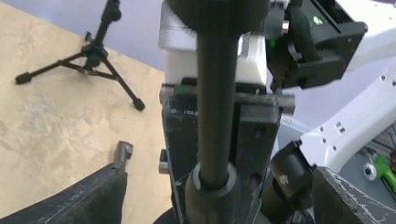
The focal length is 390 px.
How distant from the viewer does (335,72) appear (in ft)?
1.052

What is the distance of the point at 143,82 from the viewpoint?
764 mm

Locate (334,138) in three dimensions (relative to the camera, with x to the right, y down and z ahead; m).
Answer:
(0.190, 0.037, 0.530)

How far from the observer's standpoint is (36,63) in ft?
2.193

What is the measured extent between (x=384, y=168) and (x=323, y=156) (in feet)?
1.383

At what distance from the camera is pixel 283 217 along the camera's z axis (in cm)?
60.9

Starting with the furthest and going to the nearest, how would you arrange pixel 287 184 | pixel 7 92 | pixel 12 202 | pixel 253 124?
pixel 7 92
pixel 287 184
pixel 12 202
pixel 253 124

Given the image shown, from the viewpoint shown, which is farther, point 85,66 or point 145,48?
point 145,48

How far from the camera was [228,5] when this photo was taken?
7.4cm

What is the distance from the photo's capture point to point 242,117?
0.699ft

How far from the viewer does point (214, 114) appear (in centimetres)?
10.6

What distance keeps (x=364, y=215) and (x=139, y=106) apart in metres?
0.625

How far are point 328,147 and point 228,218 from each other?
15.85 inches

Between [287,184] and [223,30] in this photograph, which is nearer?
[223,30]

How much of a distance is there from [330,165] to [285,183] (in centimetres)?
7.2

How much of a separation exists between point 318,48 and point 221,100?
0.230 m

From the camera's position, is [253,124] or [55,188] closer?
[253,124]

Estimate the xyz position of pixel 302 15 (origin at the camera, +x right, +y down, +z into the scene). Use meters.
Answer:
(0.080, -0.074, 0.292)

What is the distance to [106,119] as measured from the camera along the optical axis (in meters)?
0.650

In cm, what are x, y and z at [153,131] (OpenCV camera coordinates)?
(-7.4, 3.2, 68.0)

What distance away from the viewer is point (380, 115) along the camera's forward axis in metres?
0.493

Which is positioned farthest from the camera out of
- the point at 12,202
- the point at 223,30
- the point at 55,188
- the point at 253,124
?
the point at 55,188

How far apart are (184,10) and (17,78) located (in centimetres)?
60.1
